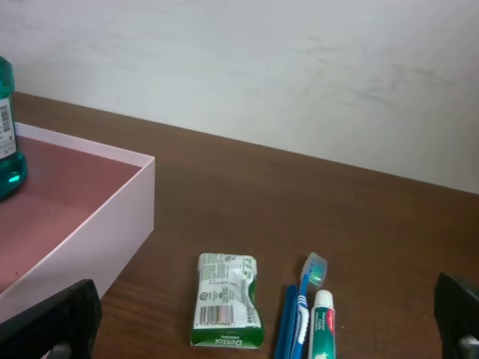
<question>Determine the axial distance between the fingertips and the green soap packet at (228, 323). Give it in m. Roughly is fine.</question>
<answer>0.10 metres</answer>
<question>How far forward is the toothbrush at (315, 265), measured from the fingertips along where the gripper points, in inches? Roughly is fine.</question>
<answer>8 inches</answer>
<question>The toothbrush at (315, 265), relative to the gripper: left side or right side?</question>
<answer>right</answer>
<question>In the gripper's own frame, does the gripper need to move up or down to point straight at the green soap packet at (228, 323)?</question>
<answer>down</answer>
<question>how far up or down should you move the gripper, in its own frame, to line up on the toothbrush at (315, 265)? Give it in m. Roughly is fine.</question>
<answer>0.16 metres down</answer>
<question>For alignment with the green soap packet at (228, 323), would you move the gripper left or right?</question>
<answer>left</answer>
